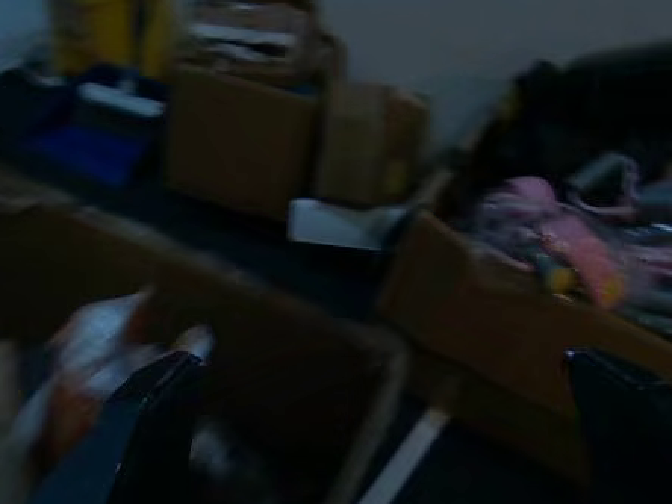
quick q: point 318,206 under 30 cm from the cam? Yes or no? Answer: no
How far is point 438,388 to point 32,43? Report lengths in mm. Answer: Close to 701 mm.
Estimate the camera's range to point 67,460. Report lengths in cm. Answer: About 7 cm from the camera.
